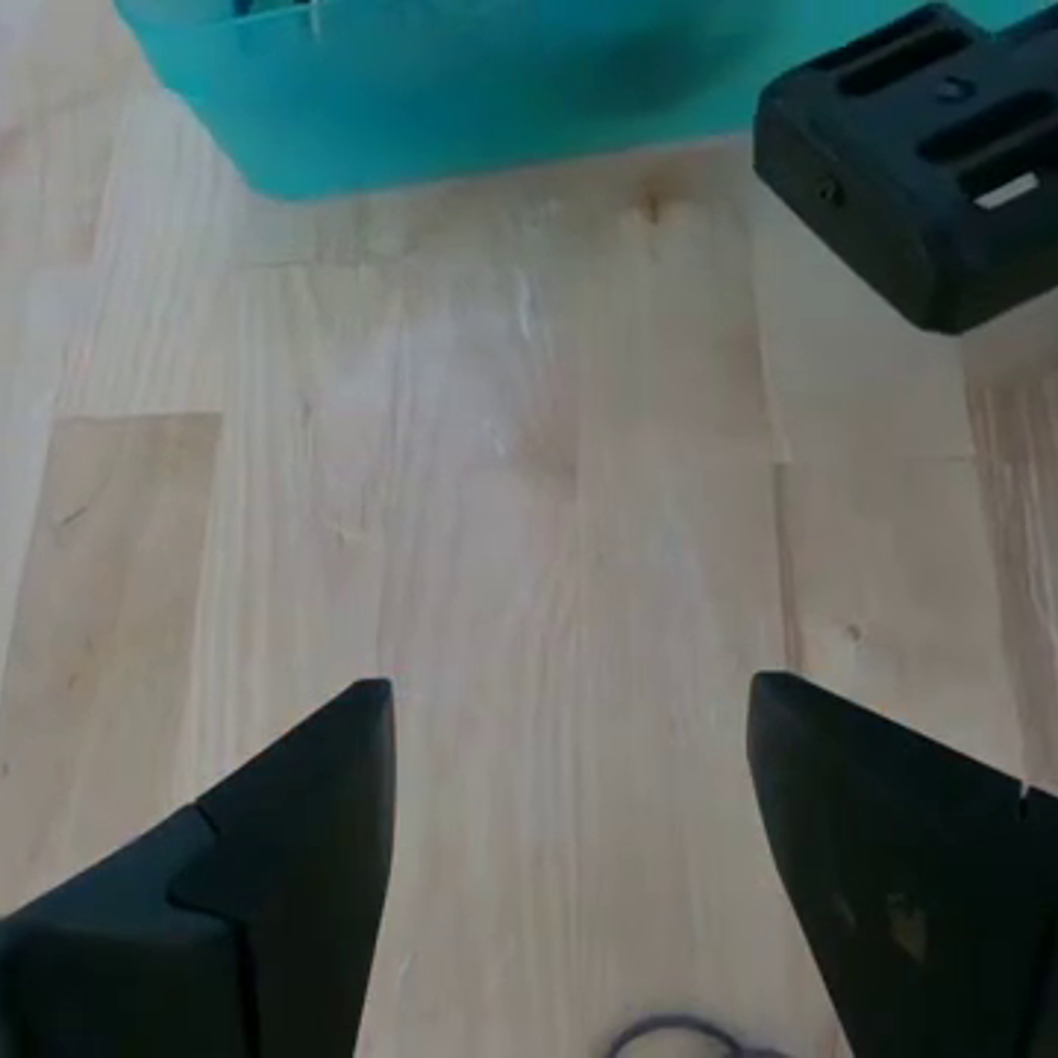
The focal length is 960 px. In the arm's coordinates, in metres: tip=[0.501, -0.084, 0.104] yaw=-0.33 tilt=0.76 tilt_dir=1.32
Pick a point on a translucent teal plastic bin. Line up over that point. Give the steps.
Translucent teal plastic bin: pixel (357, 92)
Going straight down, the gripper lands at: (568, 818)
Offset right in the picture ~ -0.045 m
Offset up in the picture ~ 0.172 m
Picture right, in the arm's axes = (cos(yaw), sin(yaw)) = (cos(-0.33), sin(-0.33)) = (0.946, -0.324)
Picture up, in the arm's axes = (-sin(yaw), cos(yaw)) = (0.324, 0.946)
Move = offset right * picture right + offset up * picture up = -0.045 * (0.946, -0.324) + 0.172 * (0.324, 0.946) = (0.013, 0.177) m
New position = tip + move = (0.501, -0.084) + (0.013, 0.177) = (0.514, 0.093) m
Distance to move = sqrt(0.013**2 + 0.177**2) = 0.177 m
Lined up before moving (within 0.02 m)? 0.177 >= 0.02, so no
